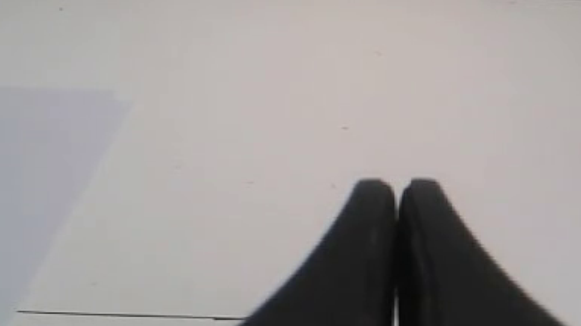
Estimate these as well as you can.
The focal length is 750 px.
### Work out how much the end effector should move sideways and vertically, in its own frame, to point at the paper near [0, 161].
Shift 23.2cm left and 14.2cm down.

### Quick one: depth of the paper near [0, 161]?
It's about 45.8cm away.

